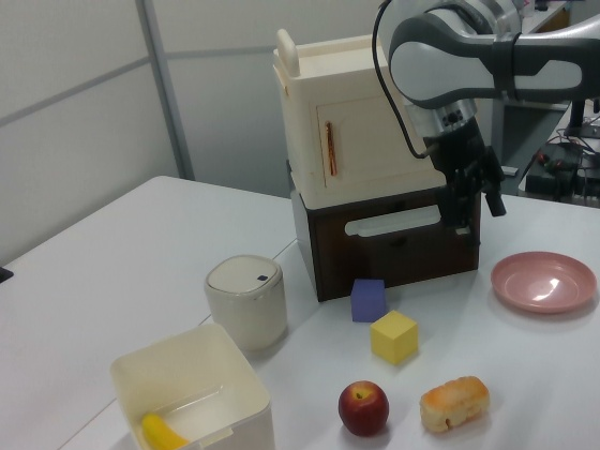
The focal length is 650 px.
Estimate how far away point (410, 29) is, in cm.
71.3
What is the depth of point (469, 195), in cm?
89.6
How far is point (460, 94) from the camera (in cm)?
71.4
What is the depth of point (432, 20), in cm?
71.3
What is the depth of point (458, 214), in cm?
87.6
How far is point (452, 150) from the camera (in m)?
0.87
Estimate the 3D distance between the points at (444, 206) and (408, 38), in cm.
25.0
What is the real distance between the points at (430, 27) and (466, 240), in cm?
31.9
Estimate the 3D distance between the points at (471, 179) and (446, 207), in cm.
5.7
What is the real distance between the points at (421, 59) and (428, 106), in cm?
6.5
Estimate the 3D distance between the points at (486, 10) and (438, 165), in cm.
22.0
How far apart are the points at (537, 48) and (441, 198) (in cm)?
27.8
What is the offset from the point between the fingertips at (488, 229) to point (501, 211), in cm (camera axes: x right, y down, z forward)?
2.6, -2.8, 2.2
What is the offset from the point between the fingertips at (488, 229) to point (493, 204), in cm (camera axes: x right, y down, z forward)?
1.3, -3.9, 2.4
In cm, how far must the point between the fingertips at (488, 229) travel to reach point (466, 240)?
5.7
